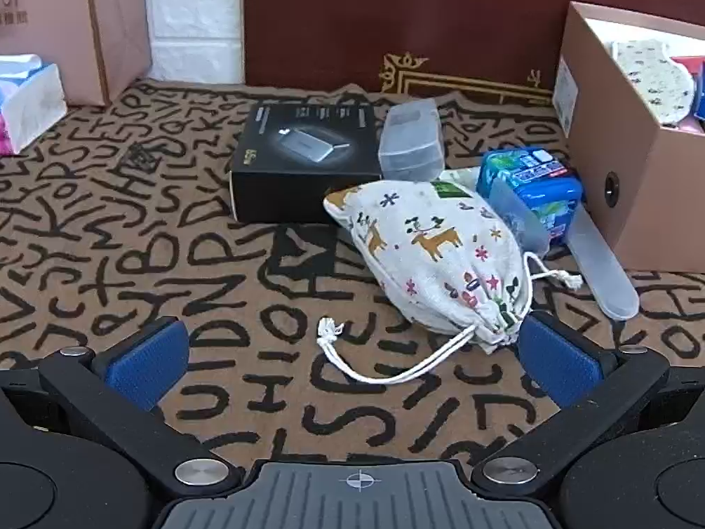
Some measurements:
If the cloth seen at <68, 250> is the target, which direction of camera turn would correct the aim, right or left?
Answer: left
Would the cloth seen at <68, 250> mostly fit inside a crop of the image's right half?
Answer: no
